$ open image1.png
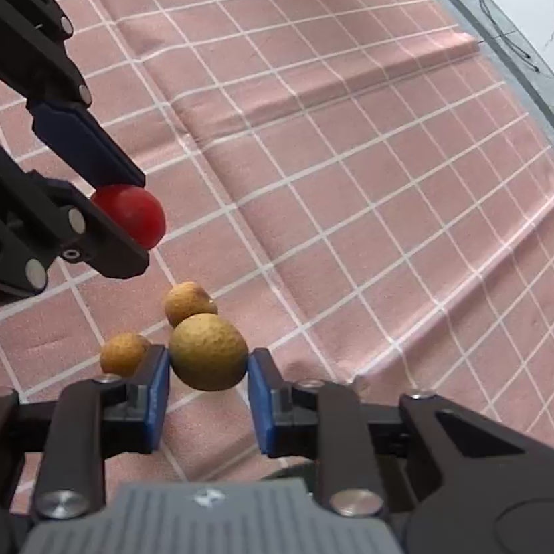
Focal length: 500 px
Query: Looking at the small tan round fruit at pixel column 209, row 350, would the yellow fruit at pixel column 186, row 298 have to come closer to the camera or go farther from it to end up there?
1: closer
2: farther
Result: 1
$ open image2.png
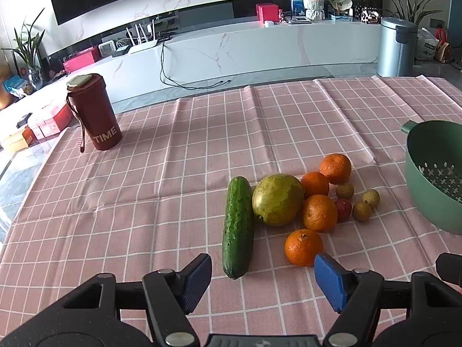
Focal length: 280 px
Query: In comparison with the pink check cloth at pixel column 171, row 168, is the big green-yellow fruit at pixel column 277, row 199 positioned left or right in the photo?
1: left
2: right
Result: 2
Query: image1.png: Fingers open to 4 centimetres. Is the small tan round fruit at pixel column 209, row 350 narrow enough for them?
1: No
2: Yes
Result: 2
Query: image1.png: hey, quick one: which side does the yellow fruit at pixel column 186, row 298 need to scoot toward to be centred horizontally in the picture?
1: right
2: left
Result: 1
